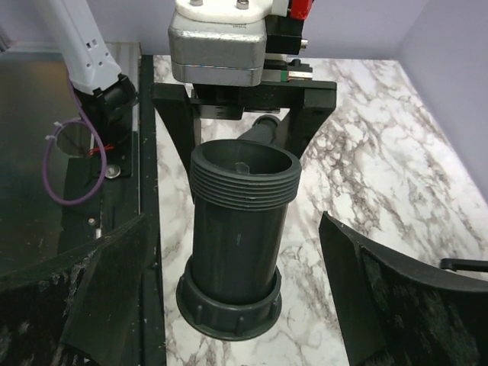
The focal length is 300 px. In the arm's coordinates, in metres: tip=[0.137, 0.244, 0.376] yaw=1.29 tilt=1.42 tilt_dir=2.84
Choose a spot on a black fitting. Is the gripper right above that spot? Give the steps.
Black fitting: pixel (238, 237)
Going straight down, the gripper lands at: (233, 224)
Offset right in the picture ~ 0.002 m
Offset up in the picture ~ -0.007 m
Picture right, in the arm's axes = (cos(yaw), sin(yaw)) = (cos(1.29), sin(1.29)) = (0.277, 0.961)
Picture up, in the arm's axes = (-sin(yaw), cos(yaw)) = (-0.961, 0.277)
Move = offset right * picture right + offset up * picture up = 0.002 * (0.277, 0.961) + (-0.007) * (-0.961, 0.277) = (0.007, 0.000) m
Goal = tip + move = (0.137, 0.244) + (0.007, 0.000) = (0.144, 0.244) m
Distance to move = sqrt(0.007**2 + 0.000**2) = 0.007 m
Lined up (within 0.02 m)? 0.007 < 0.02, so yes
